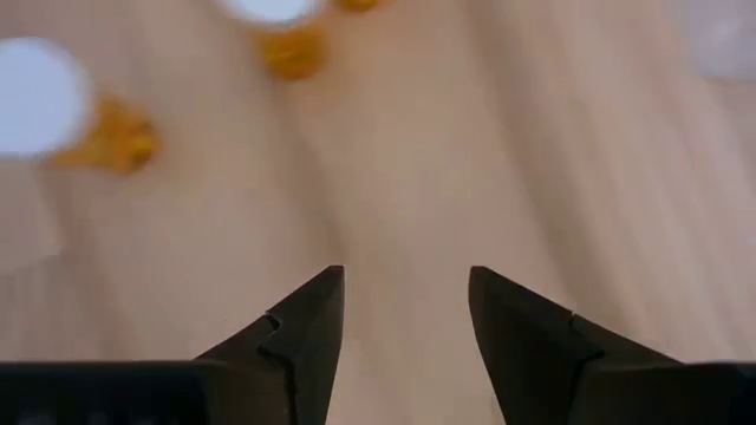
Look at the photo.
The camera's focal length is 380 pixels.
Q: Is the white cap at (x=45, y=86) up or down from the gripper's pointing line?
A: up
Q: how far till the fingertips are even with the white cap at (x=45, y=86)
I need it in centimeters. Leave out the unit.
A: 6
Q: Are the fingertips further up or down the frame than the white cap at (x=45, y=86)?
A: down
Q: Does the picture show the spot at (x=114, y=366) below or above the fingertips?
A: below
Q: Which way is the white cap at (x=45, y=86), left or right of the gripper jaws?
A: left
